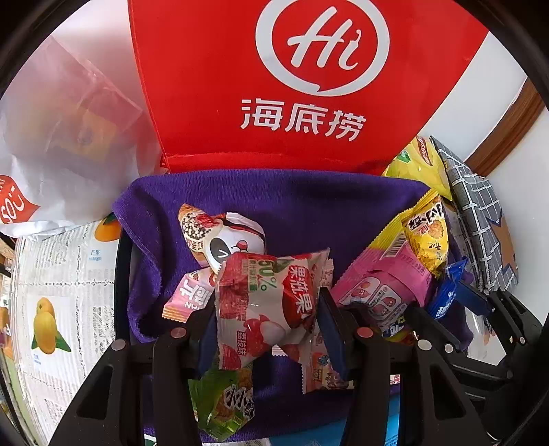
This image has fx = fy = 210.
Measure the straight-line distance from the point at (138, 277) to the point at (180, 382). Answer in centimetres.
Approximately 11.6 centimetres.
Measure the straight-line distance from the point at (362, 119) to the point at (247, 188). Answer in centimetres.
Approximately 11.4 centimetres.
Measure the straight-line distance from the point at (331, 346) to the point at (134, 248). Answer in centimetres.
Approximately 15.7 centimetres.
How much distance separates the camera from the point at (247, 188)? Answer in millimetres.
Approximately 182 millimetres.
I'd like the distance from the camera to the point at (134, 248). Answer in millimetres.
Approximately 145 millimetres.
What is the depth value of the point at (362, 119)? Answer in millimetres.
Approximately 132 millimetres.
